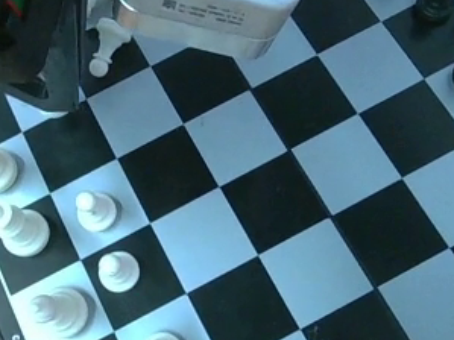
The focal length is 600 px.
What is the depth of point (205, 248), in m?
0.23
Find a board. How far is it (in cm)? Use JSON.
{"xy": [313, 190], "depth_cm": 23.7}
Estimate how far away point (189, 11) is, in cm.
13.3
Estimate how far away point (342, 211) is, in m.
0.23
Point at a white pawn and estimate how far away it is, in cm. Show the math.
Location: (97, 211)
Endpoints: (78, 211), (117, 211)
Apparent size = 117 − 78 = 39 px
Real size ≈ 1.6 cm
Distance from the camera = focal length × real size ÷ apparent size = 600 × 1.6 ÷ 39 = 24.6 cm
